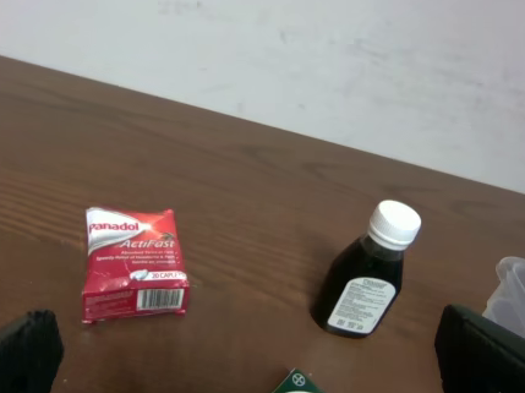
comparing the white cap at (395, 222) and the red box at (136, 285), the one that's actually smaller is the white cap.
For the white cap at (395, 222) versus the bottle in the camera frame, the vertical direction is up.
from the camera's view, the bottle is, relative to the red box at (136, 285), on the right.
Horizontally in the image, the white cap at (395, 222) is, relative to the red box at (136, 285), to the right.
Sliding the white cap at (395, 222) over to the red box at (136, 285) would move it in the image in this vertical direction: down.
